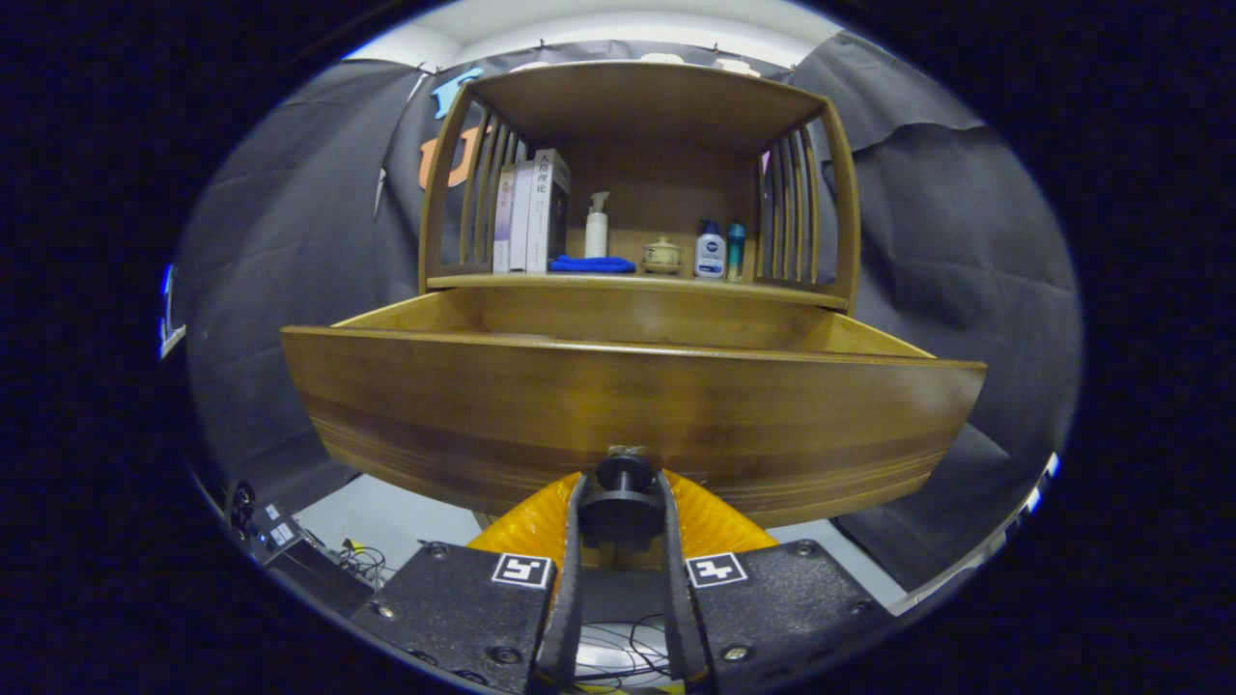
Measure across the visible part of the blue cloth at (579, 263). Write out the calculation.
Actual size ≈ 15.1 cm
Endpoints: (549, 263), (635, 265)
Size in the image = √((635 - 549)² + (265 - 263)²) = 86 px
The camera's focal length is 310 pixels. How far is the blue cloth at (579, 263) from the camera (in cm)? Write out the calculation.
Depth = focal length × actual size / size in the image = 310 × 15.1 / 86 = 54.4 cm
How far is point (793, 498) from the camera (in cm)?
15.0
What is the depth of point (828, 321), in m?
0.322
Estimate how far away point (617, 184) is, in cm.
59.1
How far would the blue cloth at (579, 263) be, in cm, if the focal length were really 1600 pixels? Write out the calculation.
Depth = focal length × actual size / size in the image = 1600 × 15.1 / 86 = 280.9 cm
